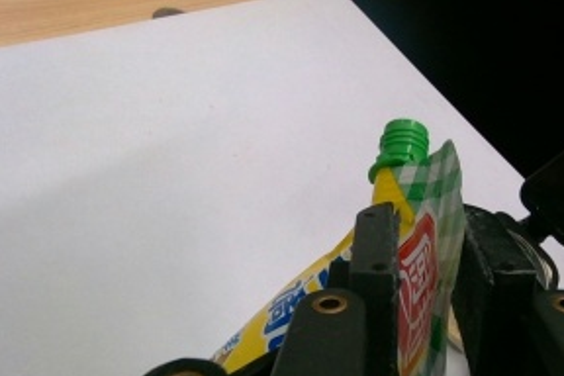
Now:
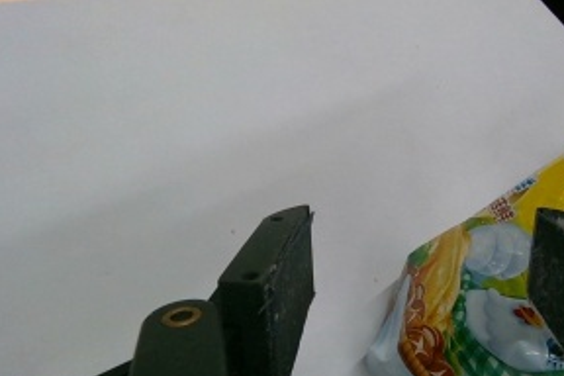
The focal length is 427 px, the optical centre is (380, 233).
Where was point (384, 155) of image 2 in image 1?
[156, 259]
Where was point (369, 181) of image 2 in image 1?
[131, 299]
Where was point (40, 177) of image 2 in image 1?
out of view
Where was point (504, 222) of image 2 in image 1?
out of view
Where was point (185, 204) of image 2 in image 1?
out of view
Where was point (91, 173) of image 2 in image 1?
out of view
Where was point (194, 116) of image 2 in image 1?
out of view
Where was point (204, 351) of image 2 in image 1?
on the gripper
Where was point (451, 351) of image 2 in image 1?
out of view
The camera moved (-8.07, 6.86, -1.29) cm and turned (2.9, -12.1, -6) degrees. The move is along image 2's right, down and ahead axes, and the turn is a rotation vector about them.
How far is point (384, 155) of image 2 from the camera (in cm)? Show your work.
In image 1: (156, 259)
Lens distortion: small
Without the rotation = (156, 259) rotated by (-2.9, 12.1, 6) degrees = (258, 261)
Parallax in x = 258 - 384 = -126 px
Pixels from centre = 258 - 380 = -122 px
Depth = (focal length * move right - pixels from centre * move ahead) / parallax = (427 * (-8.07) - (-122) * (-1.29)) / (-126) = (-3445.89 - 157.38) / (-126) = -3603.27 / (-126) = 28.6 cm
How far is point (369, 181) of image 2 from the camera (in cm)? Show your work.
In image 1: (131, 299)
Lens distortion: small
Without the rotation = (131, 299) rotated by (-2.9, 12.1, 6) degrees = (233, 294)
Parallax in x = 233 - 369 = -136 px
Pixels from centre = 233 - 380 = -147 px
Depth = (focal length * move right - pixels from centre * move ahead) / parallax = (427 * (-8.07) - (-147) * (-1.29)) / (-136) = (-3445.89 - 189.63) / (-136) = -3635.52 / (-136) = 26.7 cm
